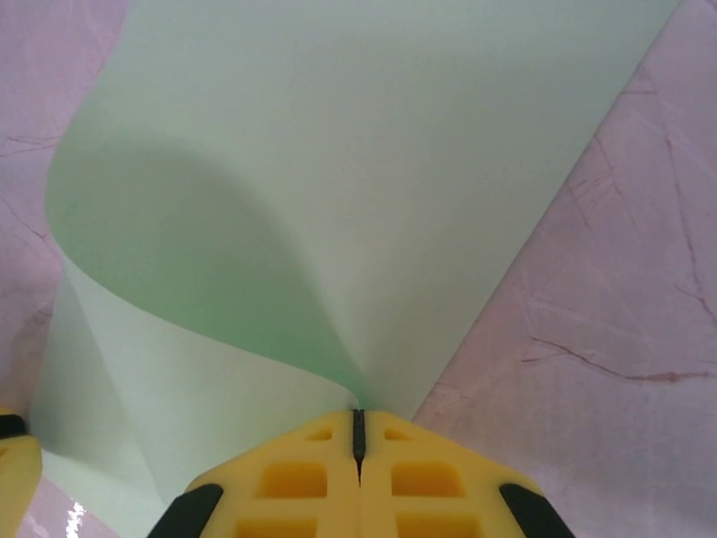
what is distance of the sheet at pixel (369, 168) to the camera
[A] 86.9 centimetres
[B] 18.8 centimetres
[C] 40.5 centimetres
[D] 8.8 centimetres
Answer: [D] 8.8 centimetres
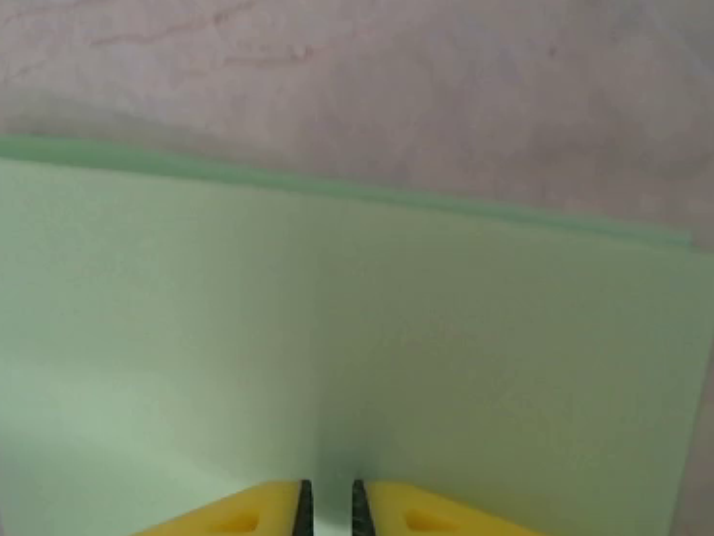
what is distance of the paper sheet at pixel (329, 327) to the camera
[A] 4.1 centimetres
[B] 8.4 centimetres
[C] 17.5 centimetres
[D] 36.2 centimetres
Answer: [B] 8.4 centimetres
